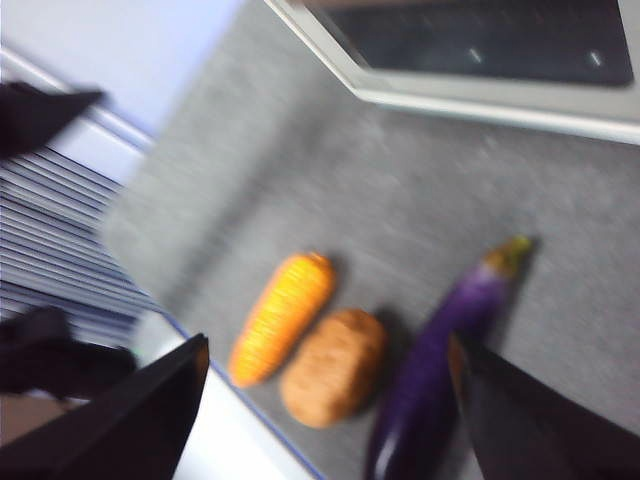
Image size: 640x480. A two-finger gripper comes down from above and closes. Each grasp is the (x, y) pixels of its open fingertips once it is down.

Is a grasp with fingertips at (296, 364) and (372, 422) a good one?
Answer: Yes

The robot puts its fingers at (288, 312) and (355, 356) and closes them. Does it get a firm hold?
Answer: No

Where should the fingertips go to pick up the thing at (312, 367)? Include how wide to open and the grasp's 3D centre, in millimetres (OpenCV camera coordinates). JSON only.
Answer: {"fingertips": [[327, 310], [399, 379]], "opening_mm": 88, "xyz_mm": [25, 80, 347]}

